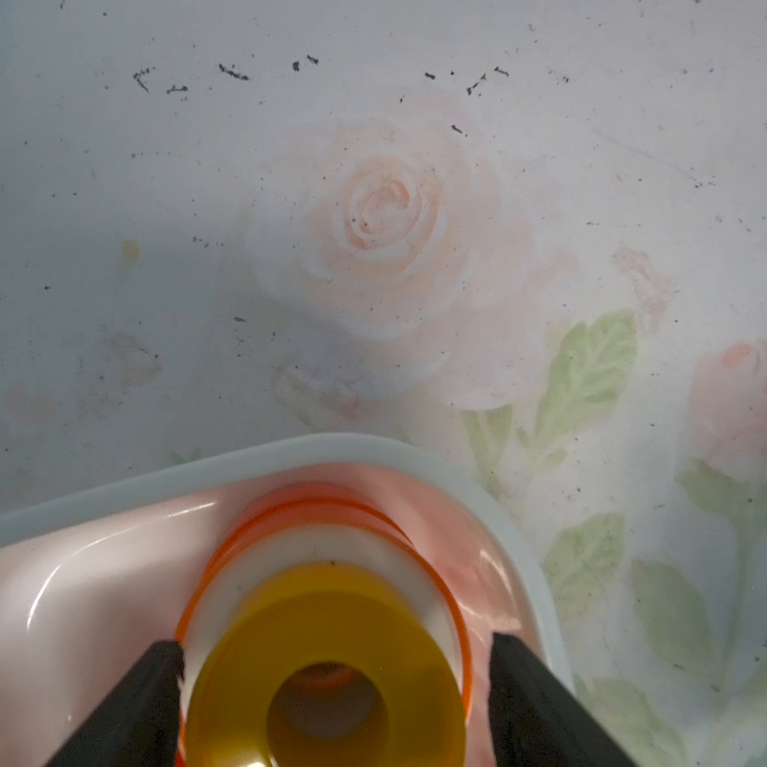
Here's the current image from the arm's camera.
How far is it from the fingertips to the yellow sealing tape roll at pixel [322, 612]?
0.013 meters
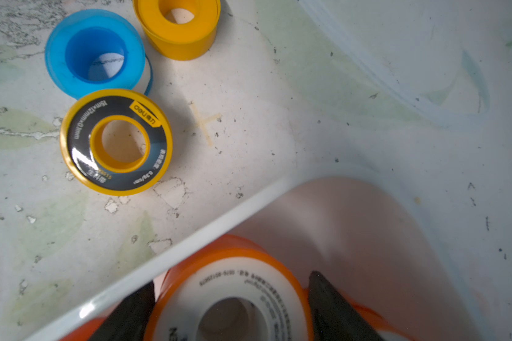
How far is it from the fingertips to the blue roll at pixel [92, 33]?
0.154 meters
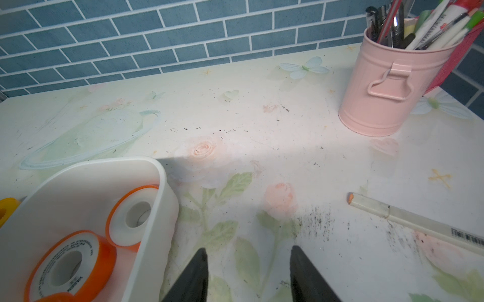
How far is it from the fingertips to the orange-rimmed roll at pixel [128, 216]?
0.183 meters
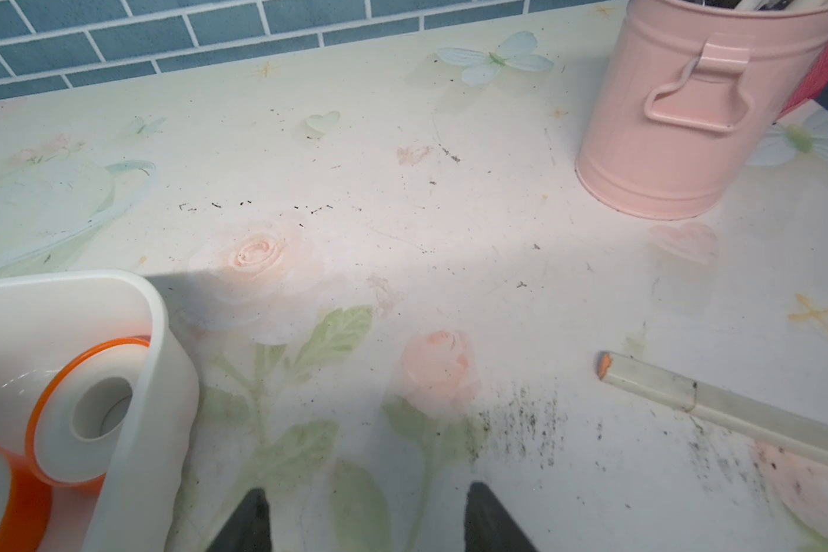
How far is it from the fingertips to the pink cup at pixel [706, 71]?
0.245 meters
